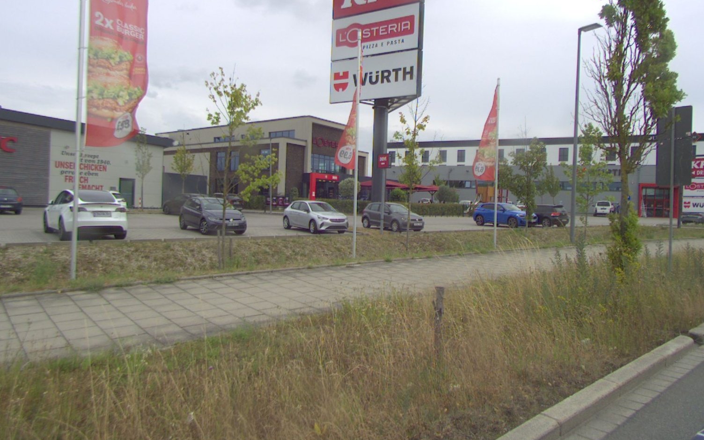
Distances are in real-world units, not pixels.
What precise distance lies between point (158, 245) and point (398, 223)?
12272 millimetres

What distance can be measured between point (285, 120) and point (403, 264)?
139 ft

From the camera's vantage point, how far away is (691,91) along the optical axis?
7427mm

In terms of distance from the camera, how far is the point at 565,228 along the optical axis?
29254 millimetres

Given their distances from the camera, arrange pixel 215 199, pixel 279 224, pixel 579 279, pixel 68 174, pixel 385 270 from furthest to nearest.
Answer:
pixel 68 174, pixel 279 224, pixel 215 199, pixel 385 270, pixel 579 279

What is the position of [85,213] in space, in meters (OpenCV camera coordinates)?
(-8.27, -0.18, 14.20)

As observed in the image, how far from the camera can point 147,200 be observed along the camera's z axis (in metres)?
37.5

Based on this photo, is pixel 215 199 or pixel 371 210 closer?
pixel 215 199

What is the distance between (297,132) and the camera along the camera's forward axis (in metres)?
48.9

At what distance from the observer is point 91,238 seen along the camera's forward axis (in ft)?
50.2

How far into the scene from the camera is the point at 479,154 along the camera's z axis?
65.6 ft

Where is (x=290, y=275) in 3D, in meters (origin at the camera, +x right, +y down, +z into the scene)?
(-1.07, 0.92, 8.12)

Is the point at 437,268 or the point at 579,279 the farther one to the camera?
the point at 437,268

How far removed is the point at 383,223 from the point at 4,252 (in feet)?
53.9

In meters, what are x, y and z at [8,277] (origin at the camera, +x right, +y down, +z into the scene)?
(-4.91, 0.80, 6.53)

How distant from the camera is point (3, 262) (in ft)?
38.4

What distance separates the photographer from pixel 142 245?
1449 cm

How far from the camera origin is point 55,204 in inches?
615

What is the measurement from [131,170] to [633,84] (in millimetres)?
36219

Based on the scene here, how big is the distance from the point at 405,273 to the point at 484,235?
16.9 metres

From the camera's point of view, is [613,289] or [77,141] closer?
[613,289]

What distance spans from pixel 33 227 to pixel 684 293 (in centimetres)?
2060

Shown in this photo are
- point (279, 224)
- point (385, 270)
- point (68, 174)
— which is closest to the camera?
point (385, 270)
